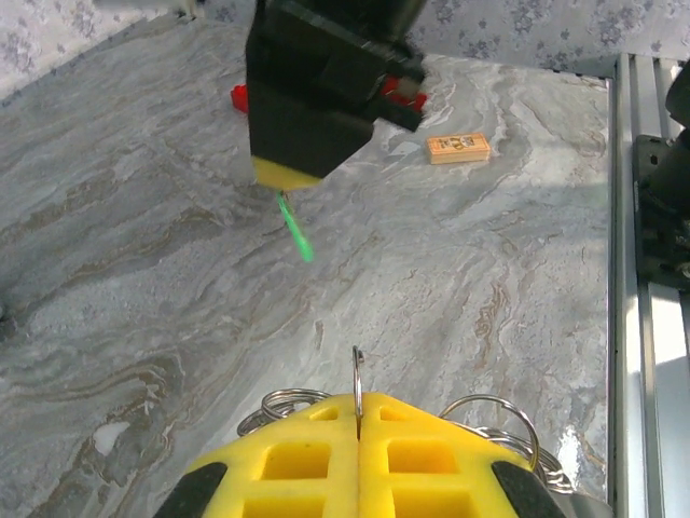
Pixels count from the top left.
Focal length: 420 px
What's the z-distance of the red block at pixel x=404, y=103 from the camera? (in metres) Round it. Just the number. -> 0.16
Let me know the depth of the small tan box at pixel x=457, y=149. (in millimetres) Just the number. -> 425
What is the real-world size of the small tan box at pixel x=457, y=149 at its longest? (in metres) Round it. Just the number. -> 0.06
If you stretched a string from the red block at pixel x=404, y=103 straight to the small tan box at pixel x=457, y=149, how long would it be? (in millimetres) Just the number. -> 283
